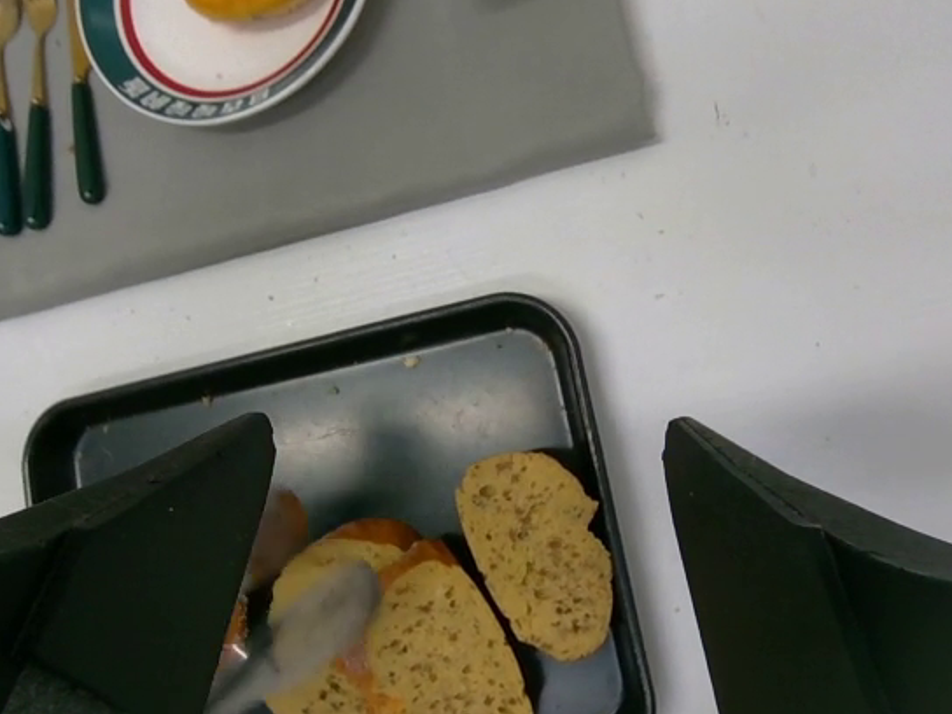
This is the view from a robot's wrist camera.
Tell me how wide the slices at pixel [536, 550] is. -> 60 millimetres
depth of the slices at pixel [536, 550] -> 326 millimetres
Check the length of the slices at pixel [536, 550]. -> 105 millimetres
